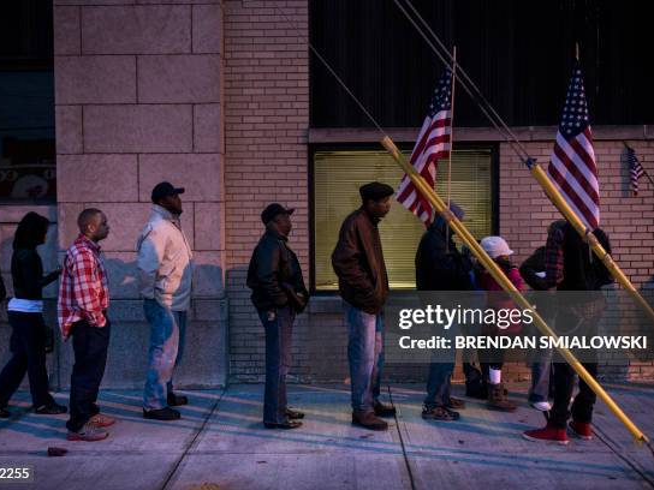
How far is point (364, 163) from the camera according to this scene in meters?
8.23

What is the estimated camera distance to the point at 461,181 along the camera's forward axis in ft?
26.9

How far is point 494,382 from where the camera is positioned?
270 inches

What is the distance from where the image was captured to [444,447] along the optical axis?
5.80 meters

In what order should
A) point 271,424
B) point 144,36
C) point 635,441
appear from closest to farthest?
point 635,441
point 271,424
point 144,36

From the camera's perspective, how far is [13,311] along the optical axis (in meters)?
6.55

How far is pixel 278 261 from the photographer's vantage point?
6051 millimetres

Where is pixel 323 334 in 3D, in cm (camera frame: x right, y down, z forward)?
(-3, 96, 810)

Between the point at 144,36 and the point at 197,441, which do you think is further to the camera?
the point at 144,36

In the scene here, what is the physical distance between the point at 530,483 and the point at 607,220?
155 inches

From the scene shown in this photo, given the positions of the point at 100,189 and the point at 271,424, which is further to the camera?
the point at 100,189

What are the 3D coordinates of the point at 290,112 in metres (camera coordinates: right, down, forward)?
(-0.39, -1.42, 8.03)

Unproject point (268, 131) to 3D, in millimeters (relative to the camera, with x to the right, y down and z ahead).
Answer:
(-623, -1214, 8040)

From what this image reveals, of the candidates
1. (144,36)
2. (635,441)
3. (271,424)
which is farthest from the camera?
(144,36)

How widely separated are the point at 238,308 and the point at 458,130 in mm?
3024

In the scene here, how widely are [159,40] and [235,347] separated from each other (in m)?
3.32

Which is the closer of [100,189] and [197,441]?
[197,441]

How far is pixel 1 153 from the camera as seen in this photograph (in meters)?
8.27

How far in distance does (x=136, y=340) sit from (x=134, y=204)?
1.41m

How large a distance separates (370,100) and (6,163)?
406 centimetres

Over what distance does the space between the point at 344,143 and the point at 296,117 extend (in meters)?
0.59

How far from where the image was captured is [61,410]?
6.84 metres

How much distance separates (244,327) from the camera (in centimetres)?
808
